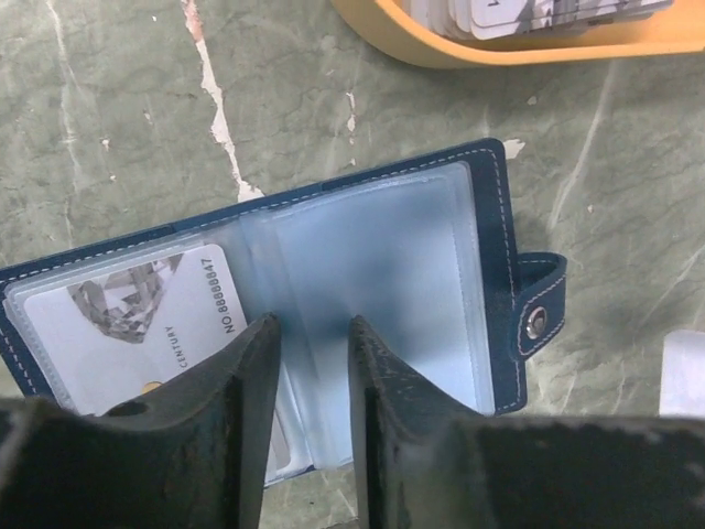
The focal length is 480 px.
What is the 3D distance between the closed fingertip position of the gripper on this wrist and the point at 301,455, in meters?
0.052

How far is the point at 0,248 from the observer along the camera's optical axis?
0.128 meters

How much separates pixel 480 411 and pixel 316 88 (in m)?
0.123

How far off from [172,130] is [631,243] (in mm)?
158

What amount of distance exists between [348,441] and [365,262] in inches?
2.64

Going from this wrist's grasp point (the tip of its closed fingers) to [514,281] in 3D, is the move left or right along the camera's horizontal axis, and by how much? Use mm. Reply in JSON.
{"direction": "right", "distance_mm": 66}

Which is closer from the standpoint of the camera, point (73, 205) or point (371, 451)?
point (371, 451)

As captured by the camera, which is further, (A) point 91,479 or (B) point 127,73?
(B) point 127,73

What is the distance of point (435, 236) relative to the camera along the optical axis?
145 mm

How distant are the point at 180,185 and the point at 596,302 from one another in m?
0.151

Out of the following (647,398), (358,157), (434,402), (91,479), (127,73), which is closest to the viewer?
(91,479)

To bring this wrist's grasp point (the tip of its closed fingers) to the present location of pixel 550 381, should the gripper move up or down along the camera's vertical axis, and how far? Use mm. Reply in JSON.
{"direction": "down", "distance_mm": 27}

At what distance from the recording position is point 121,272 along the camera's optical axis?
0.418ft

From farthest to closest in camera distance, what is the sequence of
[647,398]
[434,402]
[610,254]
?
[647,398]
[610,254]
[434,402]

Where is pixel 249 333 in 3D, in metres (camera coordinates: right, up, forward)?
(-0.027, -0.018, 0.125)

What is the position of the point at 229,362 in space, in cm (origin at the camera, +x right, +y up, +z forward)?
(-2.7, -2.1, 10.2)

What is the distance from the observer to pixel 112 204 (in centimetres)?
13.1

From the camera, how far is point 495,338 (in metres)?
0.163

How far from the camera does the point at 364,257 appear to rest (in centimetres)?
14.2

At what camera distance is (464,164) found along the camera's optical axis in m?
0.145

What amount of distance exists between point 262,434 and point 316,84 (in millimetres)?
97

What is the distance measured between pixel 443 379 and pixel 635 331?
0.084 metres

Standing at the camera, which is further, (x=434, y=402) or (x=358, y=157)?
(x=358, y=157)

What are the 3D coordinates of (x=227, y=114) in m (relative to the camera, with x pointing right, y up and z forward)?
(-0.034, 0.041, 0.130)

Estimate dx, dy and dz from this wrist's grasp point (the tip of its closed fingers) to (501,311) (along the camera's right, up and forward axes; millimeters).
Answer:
(62, 3, 11)

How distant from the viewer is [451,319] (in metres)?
0.155

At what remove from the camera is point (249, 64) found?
12.7 centimetres
